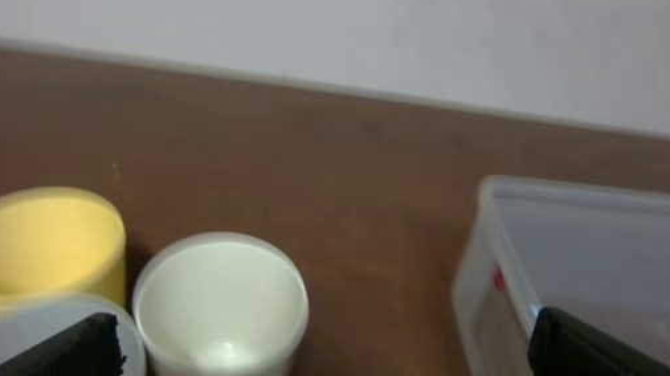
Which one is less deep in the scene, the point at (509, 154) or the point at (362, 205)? the point at (362, 205)
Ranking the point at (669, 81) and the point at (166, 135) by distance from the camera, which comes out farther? the point at (669, 81)
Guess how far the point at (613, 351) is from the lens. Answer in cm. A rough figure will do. 7 centimetres
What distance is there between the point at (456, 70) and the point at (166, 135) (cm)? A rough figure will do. 38 centimetres
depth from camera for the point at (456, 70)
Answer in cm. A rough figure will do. 58 centimetres
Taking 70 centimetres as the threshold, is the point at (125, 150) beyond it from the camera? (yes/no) no
